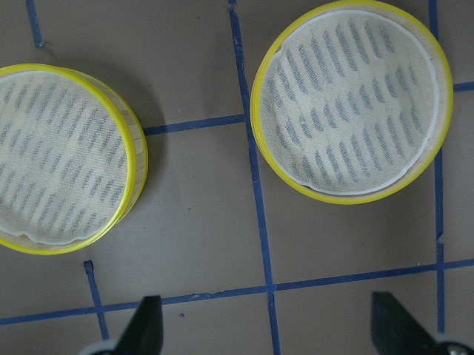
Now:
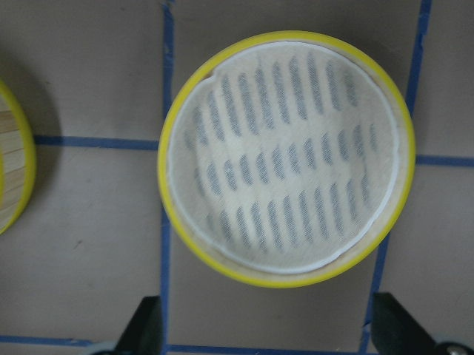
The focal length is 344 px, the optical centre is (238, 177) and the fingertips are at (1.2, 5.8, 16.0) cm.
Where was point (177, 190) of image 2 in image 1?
[267, 144]
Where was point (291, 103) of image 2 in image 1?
[342, 60]
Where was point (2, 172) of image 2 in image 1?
[135, 153]
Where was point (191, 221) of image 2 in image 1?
[282, 167]
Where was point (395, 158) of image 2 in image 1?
[435, 85]
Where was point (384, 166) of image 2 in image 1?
[426, 94]
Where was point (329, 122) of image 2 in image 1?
[375, 69]
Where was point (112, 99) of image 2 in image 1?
[200, 88]
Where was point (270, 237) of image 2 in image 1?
[345, 171]
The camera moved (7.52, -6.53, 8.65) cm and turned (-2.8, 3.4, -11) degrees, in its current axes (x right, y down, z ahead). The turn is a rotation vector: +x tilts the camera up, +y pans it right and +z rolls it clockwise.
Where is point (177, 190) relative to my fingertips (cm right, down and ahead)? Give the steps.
Same point in image 1: (267, 144)
Lens distortion: small
Corrected for the turn = (267, 144) rotated by (2.8, -3.4, 11) degrees = (254, 131)
Shift in x = 254 − 177 = 77 px
Pixels from centre = 254 − 238 = 16 px
Depth = (focal length × move right − pixels from centre × move ahead) / shift = (344 × 7.52 − 16 × 8.65) / 77 = (2586.88 − 138.4) / 77 = 2448.48 / 77 = 31.8 cm
Right of the camera = (x − centre x) × depth / focal length = (177 − 238) × 31.8 / 344 = -5.6 cm
Down from the camera = (y − centre y) × depth / focal length = (190 − 177) × 31.8 / 344 = 1.2 cm
Offset = (right, down, depth) − fingertips = (-5.6, 1.2, 31.8) − (1.2, 5.8, 16.0) = (-6.8, -4.6, 15.8) cm
Between the fingers? no
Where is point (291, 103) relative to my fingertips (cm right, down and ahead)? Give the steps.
Same point in image 1: (342, 60)
Lens distortion: small
Corrected for the turn = (342, 60) rotated by (2.8, -3.4, 11) degrees = (344, 64)
Shift in x = 344 − 291 = 53 px
Pixels from centre = 344 − 238 = 106 px
Depth = (focal length × move right − pixels from centre × move ahead) / shift = (344 × 7.52 − 106 × 8.65) / 53 = (2586.88 − 916.9) / 53 = 1669.98 / 53 = 31.5 cm
Right of the camera = (x − centre x) × depth / focal length = (291 − 238) × 31.5 / 344 = 4.9 cm
Down from the camera = (y − centre y) × depth / focal length = (103 − 177) × 31.5 / 344 = -6.8 cm
Offset = (right, down, depth) − fingertips = (4.9, -6.8, 31.5) − (1.2, 5.8, 16.0) = (3.7, -12.6, 15.5) cm
Between the fingers? no
